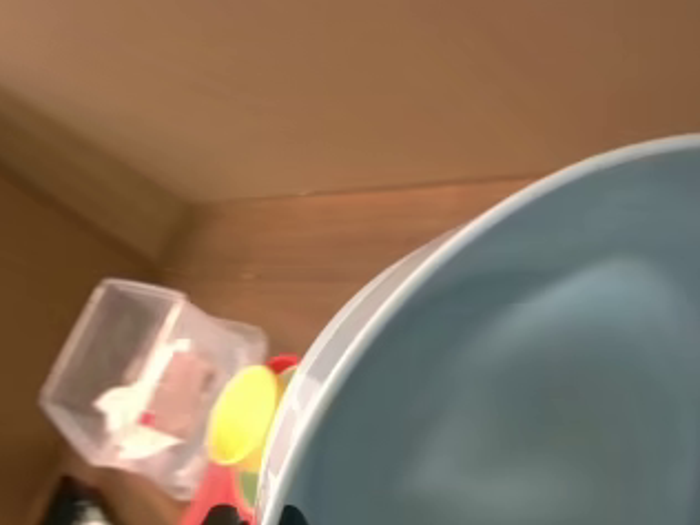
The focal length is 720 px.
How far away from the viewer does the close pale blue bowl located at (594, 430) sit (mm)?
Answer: ~146 millimetres.
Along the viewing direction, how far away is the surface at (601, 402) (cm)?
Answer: ~14.5 centimetres.
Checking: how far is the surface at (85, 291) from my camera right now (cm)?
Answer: ~110.4 centimetres.
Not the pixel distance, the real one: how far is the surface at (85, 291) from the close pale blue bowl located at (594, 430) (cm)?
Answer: ~106.7 centimetres.
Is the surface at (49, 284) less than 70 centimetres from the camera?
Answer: Nope.
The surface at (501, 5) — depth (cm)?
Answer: ~38.1 centimetres.
